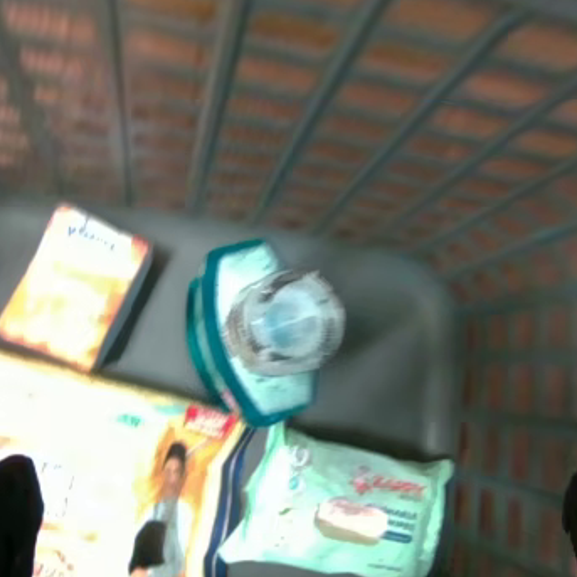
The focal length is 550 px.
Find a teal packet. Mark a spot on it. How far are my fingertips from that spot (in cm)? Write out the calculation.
Where the fingertips would meet: pixel (291, 488), depth ~ 9.5 cm
Teal packet: pixel (347, 505), depth ~ 30.1 cm
Ahead = object depth - fingertip depth = 30.1 - 9.5 = 20.6 cm
Right of the fingertips ~ 2.9 cm
Down from the fingertips ~ 8.2 cm
Straight-line distance = sqrt(ahead**2 + right**2 + down**2) = sqrt(20.6**2 + 2.9**2 + 8.2**2) = 22.4 cm
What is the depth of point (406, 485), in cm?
31.4
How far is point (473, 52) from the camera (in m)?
0.161
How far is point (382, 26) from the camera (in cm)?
15.3
